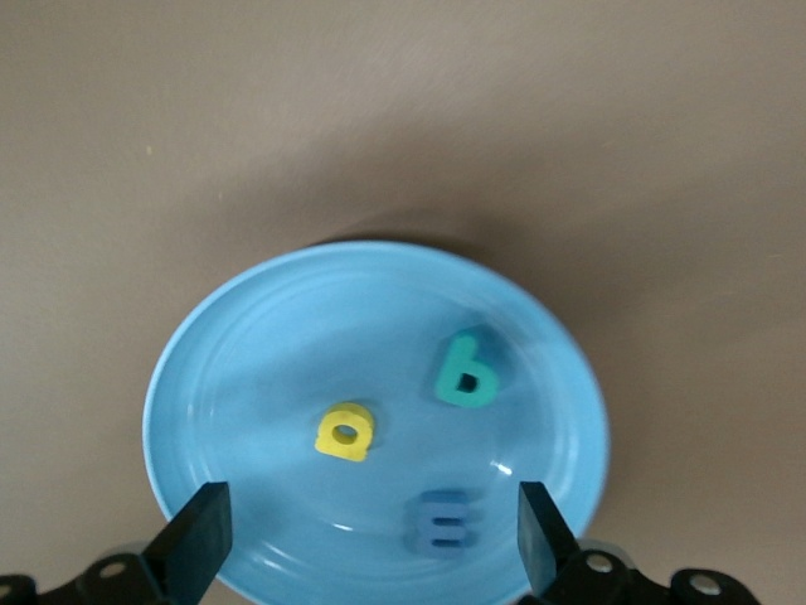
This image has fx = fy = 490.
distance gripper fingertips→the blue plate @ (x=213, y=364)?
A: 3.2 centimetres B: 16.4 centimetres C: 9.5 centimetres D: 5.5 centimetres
C: 9.5 centimetres
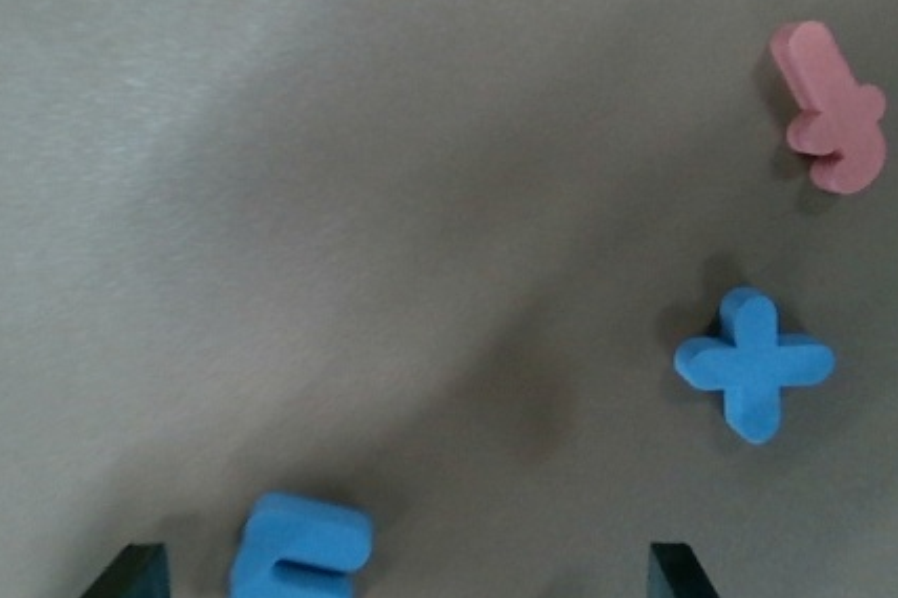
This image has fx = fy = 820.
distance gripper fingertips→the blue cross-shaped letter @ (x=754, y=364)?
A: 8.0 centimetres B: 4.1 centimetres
A: 8.0 centimetres
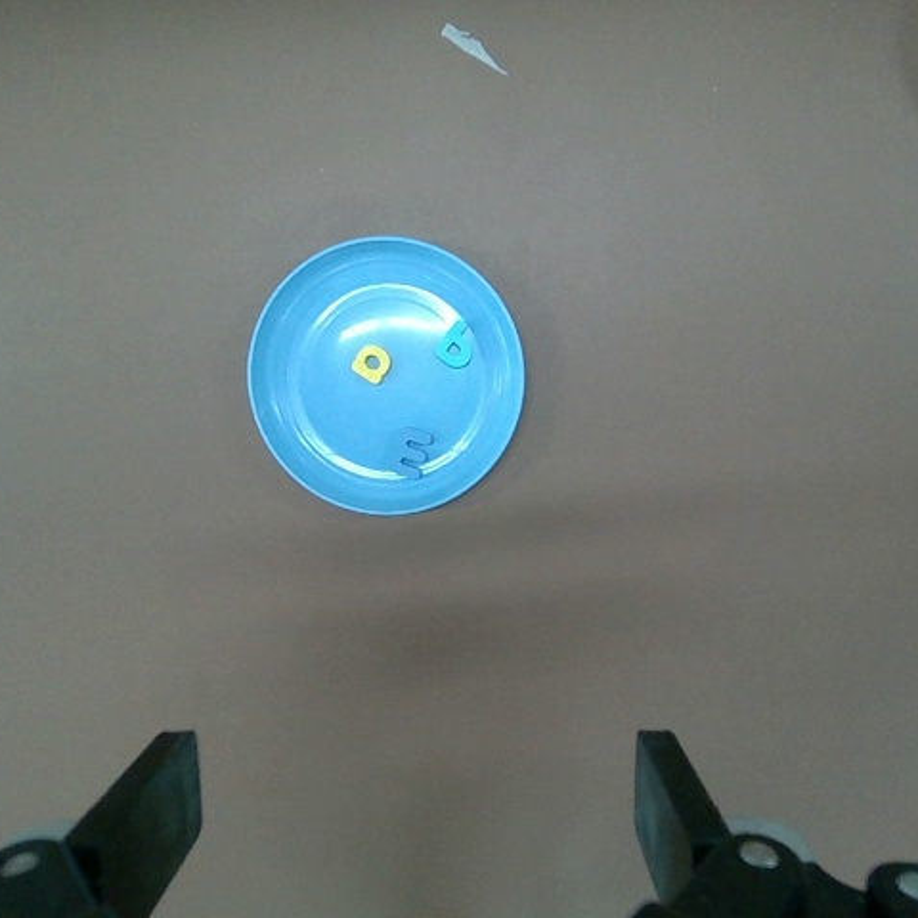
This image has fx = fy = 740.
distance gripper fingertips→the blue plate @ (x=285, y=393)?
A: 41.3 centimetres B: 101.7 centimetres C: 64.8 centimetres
A: 41.3 centimetres
